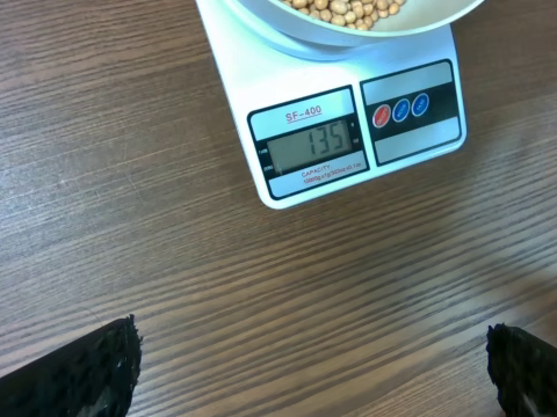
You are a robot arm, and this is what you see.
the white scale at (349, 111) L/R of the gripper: Right
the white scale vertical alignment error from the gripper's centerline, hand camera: Up by 24 millimeters
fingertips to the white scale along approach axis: 167 millimeters
